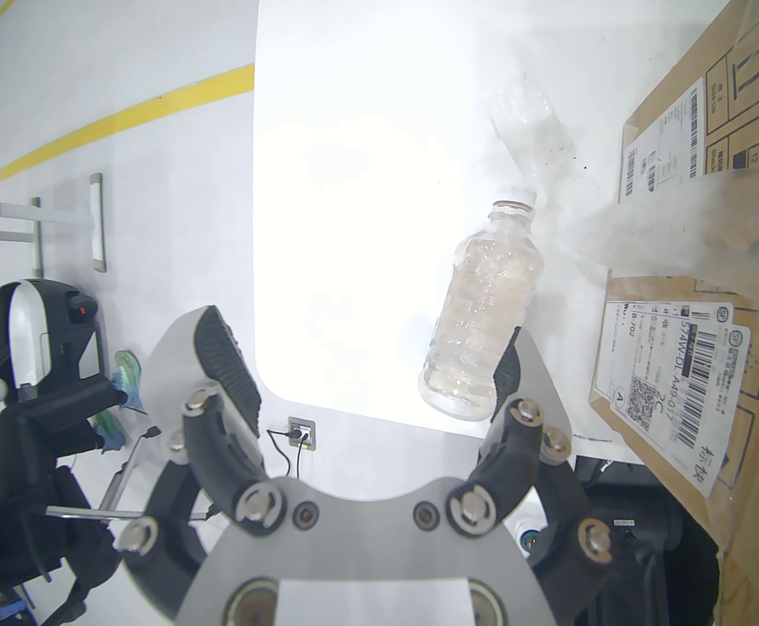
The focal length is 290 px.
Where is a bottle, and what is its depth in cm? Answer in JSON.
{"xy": [496, 264], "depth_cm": 19.9}
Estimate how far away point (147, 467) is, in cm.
138.5
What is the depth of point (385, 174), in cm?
27.5
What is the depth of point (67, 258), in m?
1.43
